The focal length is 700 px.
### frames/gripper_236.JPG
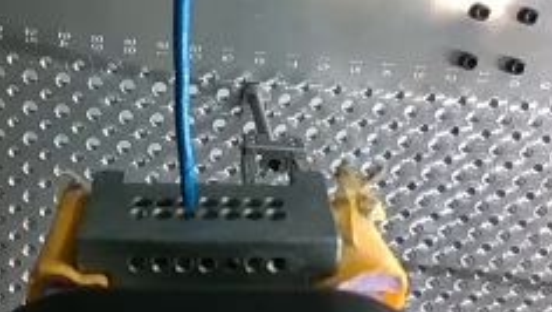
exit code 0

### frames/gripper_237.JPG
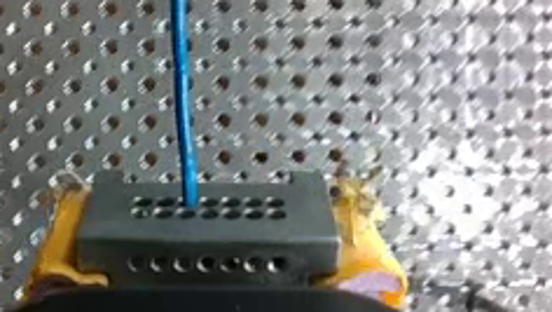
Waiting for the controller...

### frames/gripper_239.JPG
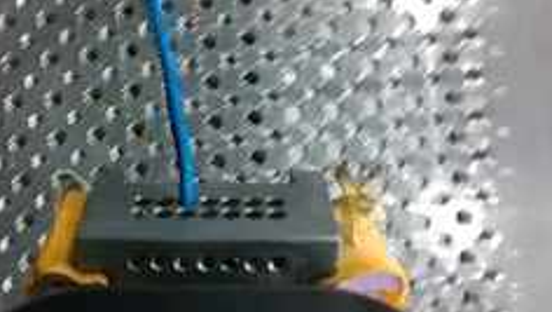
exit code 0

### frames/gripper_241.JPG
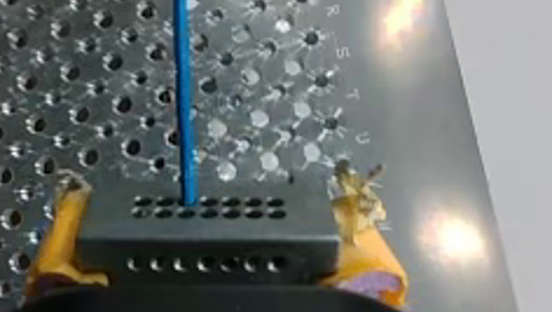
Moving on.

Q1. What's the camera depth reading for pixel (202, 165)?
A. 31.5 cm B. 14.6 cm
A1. A.

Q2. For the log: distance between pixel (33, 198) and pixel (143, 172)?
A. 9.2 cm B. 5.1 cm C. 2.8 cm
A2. B.

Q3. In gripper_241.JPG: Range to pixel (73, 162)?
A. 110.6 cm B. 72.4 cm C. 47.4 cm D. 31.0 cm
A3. D.

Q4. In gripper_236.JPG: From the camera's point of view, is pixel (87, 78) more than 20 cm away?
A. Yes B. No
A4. A.

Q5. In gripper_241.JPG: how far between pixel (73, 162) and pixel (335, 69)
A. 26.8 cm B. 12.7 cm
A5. B.

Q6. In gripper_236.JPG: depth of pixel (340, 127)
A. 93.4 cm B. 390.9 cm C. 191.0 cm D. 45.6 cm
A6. D.

